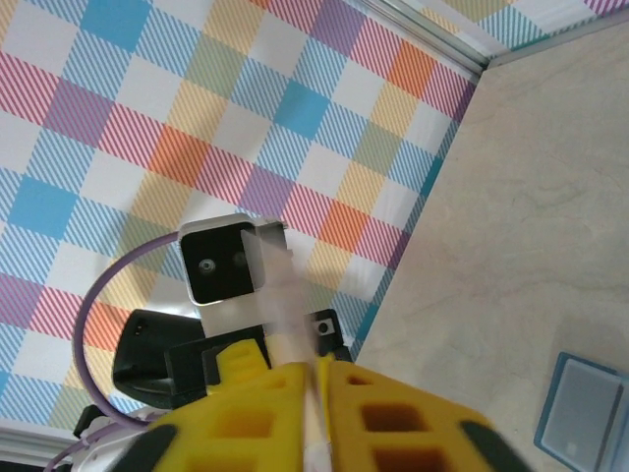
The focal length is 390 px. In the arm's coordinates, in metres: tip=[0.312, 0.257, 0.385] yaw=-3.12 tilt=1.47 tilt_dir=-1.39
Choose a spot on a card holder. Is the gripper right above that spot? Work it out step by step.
Card holder: pixel (585, 413)
Spot straight below the gripper: right of the image
Error right in the image ≈ -0.098 m
Error up in the image ≈ 0.144 m
Image right, in the arm's axes = (cos(yaw), sin(yaw)) = (cos(-3.12), sin(-3.12)) = (-1.000, -0.022)
Image up, in the arm's axes = (-sin(yaw), cos(yaw)) = (0.022, -1.000)
Move = error right · image right + error up · image up = -0.098 · (-1.000, -0.022) + 0.144 · (0.022, -1.000) = (0.101, -0.142) m
Goal = tip + move = (0.312, 0.257) + (0.101, -0.142) = (0.413, 0.115) m
Length of the move = √(0.101² + (-0.142)²) = 0.174 m
Lined up (within 0.02 m)? 0.174 ≥ 0.02, so no
